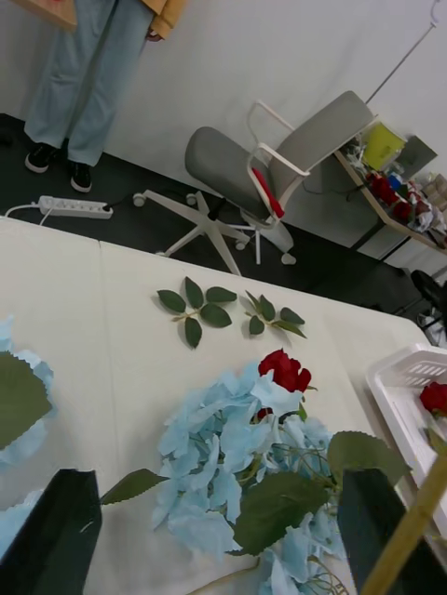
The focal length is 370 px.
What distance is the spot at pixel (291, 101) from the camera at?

The camera is 199.9 centimeters from the spot at pixel (291, 101).

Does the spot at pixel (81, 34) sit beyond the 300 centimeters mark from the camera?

no

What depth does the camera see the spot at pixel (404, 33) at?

Its depth is about 184.4 centimeters.

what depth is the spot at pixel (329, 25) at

Around 173.6 centimeters.

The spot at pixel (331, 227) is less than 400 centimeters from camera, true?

yes

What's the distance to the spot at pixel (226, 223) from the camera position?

The spot at pixel (226, 223) sits about 222.7 centimeters away.

